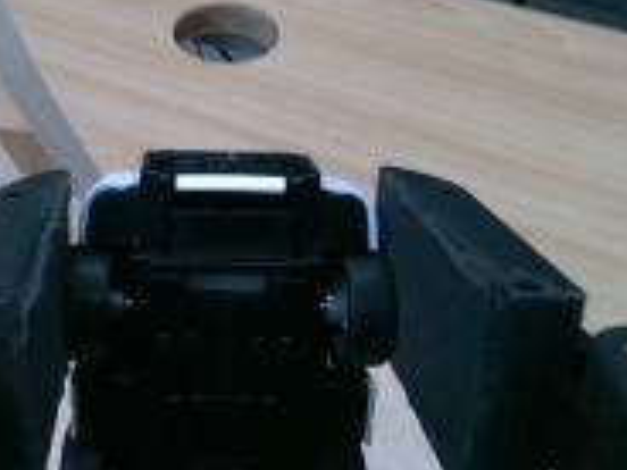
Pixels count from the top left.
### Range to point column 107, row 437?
0.094 m.

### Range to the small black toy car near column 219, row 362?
0.094 m.

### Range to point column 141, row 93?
0.301 m.

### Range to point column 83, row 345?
0.089 m.

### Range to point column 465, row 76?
0.333 m.

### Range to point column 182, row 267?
0.092 m.

